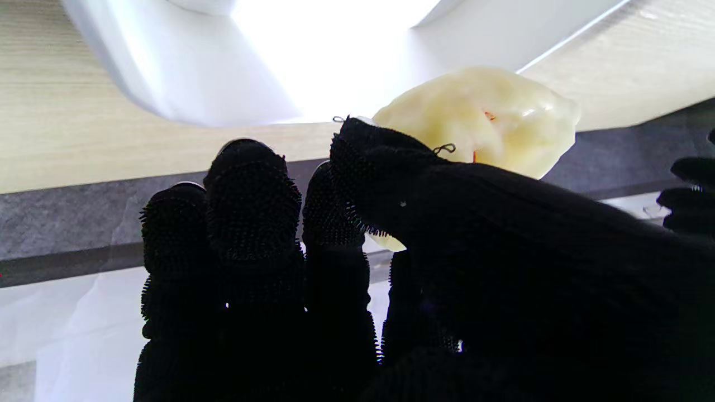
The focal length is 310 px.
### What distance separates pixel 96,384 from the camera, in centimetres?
It's about 24.6 cm away.

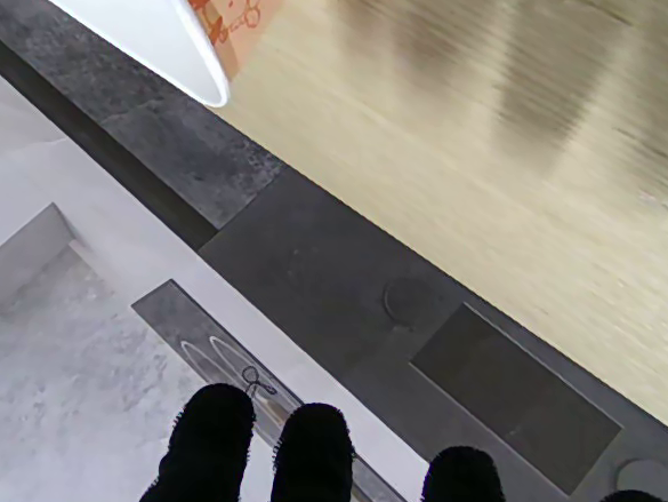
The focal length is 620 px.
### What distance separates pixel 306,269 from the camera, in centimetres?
It's about 45.1 cm away.

